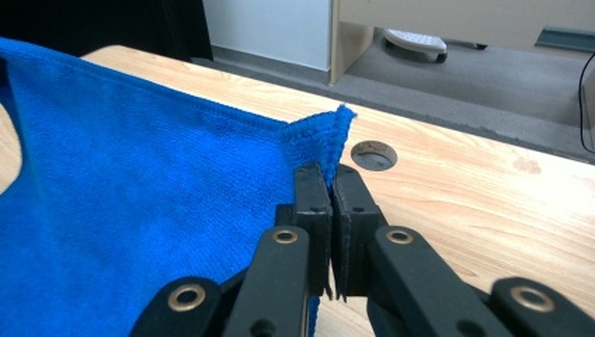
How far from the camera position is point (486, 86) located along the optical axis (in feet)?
4.987

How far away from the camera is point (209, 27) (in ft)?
5.786

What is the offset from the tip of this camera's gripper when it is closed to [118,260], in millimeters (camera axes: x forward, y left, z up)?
(74, 118, -50)

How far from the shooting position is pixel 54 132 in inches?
8.17

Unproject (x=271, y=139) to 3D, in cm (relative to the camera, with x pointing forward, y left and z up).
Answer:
(14.8, 1.2, 1.4)

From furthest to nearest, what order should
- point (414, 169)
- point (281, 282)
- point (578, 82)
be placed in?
point (578, 82)
point (414, 169)
point (281, 282)

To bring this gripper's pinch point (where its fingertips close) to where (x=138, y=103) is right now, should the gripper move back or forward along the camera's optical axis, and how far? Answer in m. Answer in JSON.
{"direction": "forward", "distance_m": 0.077}

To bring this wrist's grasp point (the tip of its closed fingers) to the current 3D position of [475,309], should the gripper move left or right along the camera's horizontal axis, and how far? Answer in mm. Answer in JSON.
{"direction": "right", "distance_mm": 19}

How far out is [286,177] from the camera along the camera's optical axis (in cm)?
14.4

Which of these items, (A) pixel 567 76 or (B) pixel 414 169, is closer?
(B) pixel 414 169

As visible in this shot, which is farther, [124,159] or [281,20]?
[281,20]

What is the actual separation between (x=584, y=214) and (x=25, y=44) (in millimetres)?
453

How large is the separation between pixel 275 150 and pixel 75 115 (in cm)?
15.3

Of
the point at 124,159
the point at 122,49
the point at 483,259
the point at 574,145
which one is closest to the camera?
the point at 124,159

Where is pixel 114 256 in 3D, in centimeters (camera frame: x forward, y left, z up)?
(18.8, 11.3, -5.5)

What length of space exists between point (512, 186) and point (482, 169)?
0.101 feet

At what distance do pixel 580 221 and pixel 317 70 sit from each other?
4.707 feet

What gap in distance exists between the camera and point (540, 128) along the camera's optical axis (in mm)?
1273

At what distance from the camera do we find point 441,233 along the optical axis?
0.258 m

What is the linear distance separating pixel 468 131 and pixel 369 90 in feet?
1.623

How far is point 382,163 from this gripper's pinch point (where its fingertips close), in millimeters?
226

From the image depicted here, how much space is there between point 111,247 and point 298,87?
1.460 metres

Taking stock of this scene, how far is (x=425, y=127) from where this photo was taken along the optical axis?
0.365 meters

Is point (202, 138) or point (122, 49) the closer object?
point (202, 138)

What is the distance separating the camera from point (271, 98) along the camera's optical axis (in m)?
0.422

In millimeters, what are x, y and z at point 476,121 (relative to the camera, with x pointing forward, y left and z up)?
(1318, -780, 203)

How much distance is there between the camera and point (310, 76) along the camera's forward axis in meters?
1.619
